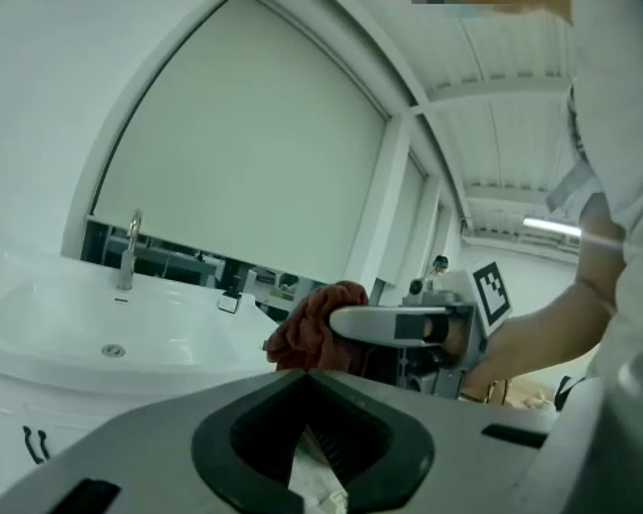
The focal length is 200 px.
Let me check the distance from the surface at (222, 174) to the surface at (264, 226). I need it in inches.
~13.3 inches
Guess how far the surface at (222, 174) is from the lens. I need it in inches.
That's 32.9 inches.
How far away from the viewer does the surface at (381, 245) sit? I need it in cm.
It's about 157.6 centimeters away.
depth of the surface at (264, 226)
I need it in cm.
Looks like 102.5 centimeters.
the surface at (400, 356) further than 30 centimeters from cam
No.
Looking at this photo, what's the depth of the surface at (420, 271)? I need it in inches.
It's about 83.7 inches away.
